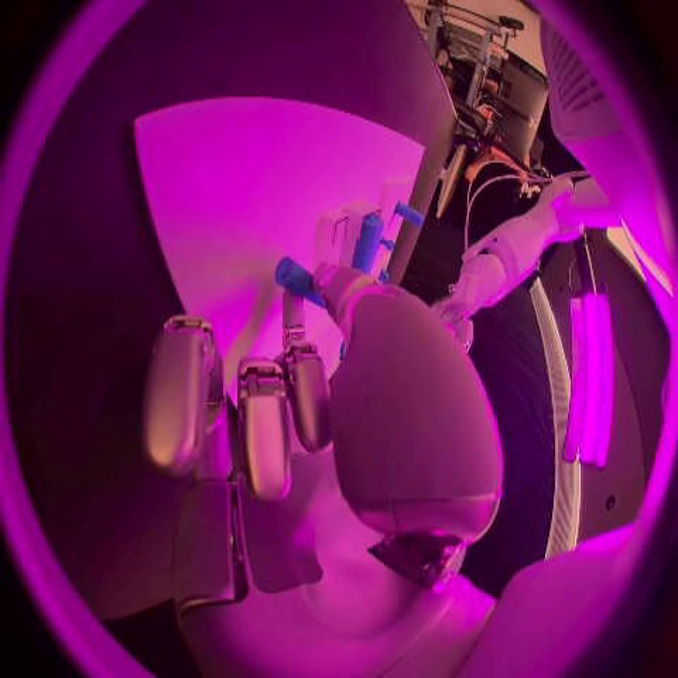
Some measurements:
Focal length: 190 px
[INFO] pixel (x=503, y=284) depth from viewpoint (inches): 12.0
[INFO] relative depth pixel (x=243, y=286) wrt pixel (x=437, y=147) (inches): -8.5
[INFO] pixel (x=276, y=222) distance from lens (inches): 4.1
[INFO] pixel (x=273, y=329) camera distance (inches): 6.2
